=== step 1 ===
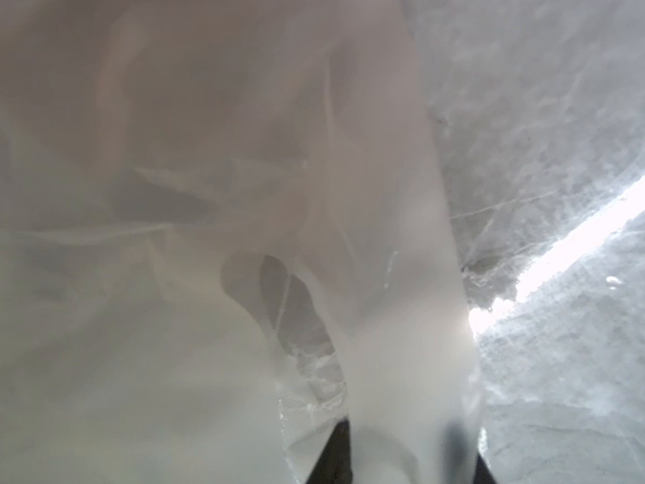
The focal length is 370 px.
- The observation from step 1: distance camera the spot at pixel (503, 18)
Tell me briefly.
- The camera is 0.097m from the spot at pixel (503, 18).
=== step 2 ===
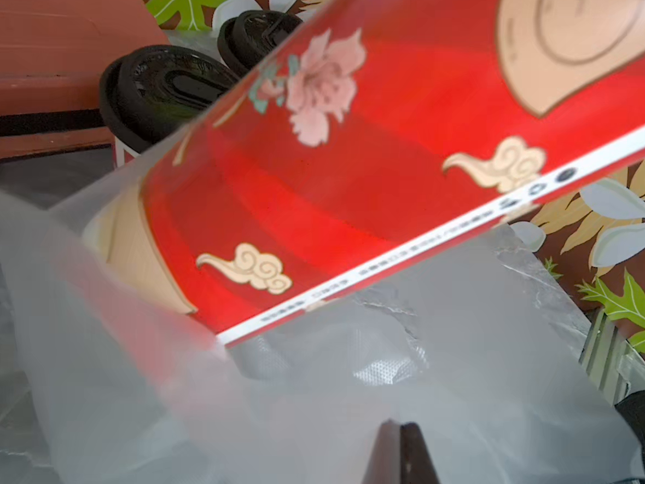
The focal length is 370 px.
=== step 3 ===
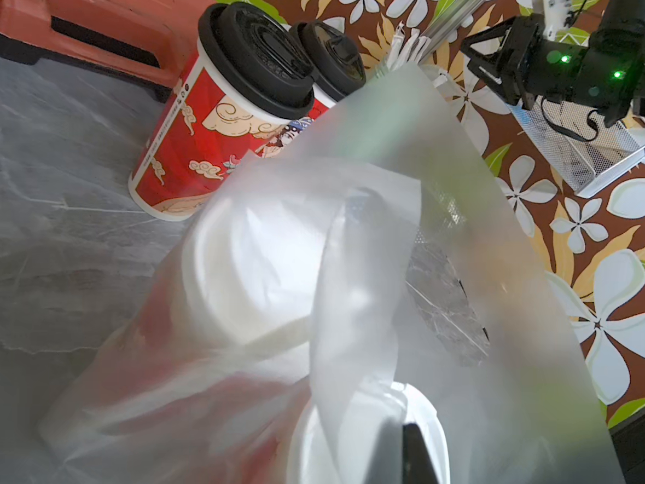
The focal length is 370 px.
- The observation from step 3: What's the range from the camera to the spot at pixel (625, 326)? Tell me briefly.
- Close to 0.565m.
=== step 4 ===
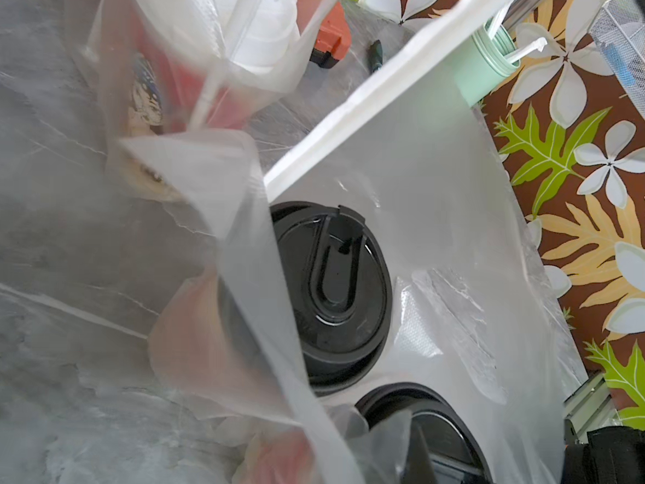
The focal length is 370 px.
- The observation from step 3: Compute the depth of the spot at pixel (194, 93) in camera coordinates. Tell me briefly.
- It's 0.277m away.
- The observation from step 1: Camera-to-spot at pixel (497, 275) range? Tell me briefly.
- About 0.119m.
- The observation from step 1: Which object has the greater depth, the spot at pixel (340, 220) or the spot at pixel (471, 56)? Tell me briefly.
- The spot at pixel (340, 220) sits farther back.
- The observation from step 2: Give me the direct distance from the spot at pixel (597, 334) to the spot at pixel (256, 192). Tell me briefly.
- Straight line: 0.715m.
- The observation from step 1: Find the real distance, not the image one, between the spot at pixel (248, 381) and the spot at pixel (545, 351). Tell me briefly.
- Around 0.121m, point to point.
